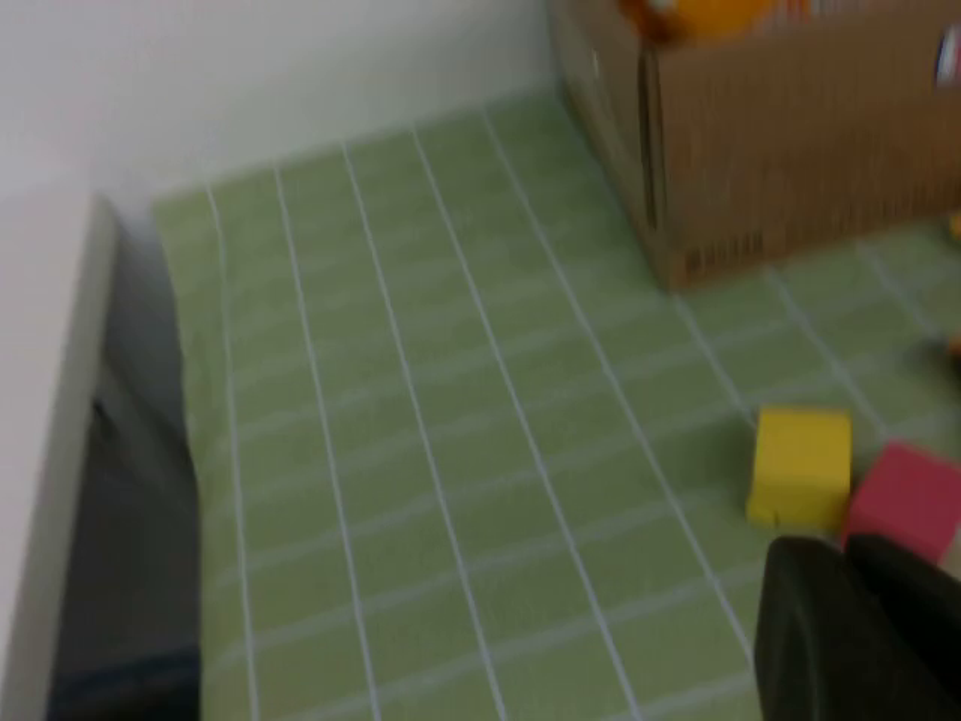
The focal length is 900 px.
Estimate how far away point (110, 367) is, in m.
0.707
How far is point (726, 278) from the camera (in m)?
0.493
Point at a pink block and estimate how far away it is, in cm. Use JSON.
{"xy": [906, 502], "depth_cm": 35.1}
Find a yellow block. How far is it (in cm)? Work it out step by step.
Pixel: (802, 458)
Opposite edges: (796, 523), (807, 409)
Apparent span = √((807 - 796)² + (523 - 409)²) = 115 px
True span ≈ 4.8 cm
Depth = focal length × true span / apparent span = 900 × 4.8 / 115 = 37.6 cm
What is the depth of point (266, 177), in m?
0.649
